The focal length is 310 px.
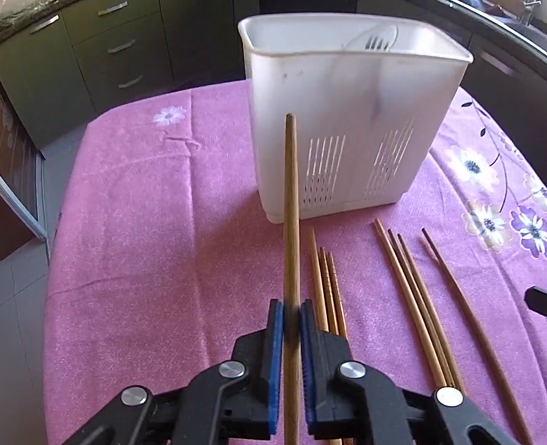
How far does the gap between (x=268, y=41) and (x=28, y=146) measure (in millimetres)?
1690

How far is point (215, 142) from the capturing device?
32.9 cm

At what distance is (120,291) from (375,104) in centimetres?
23.5

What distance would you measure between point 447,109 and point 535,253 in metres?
0.20

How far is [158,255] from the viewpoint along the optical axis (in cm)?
25.1

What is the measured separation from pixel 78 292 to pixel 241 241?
15.4cm

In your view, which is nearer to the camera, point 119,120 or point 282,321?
point 282,321

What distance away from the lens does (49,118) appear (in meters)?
1.26

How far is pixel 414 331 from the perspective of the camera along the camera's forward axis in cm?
21.0

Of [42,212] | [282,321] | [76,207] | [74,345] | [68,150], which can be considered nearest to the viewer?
[282,321]

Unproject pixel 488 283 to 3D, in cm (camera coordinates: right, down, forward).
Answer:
(19.4, 5.4, 22.9)

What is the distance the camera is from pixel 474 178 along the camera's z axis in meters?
0.30

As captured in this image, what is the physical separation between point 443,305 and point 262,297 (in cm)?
14.7

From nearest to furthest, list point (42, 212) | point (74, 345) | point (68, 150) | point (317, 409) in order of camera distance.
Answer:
point (317, 409) → point (74, 345) → point (42, 212) → point (68, 150)

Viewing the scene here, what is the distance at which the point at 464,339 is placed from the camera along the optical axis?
203 millimetres

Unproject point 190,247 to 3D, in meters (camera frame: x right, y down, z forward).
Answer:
(-0.070, 0.020, 0.255)

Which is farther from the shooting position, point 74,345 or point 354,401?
point 74,345

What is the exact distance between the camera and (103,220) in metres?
0.27

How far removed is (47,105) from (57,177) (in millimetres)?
384

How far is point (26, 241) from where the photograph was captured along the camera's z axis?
1.06 metres

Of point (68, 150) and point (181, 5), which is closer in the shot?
point (181, 5)

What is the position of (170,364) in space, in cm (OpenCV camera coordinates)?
(-7.5, 10.1, 19.9)

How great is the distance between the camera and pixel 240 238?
0.851 ft
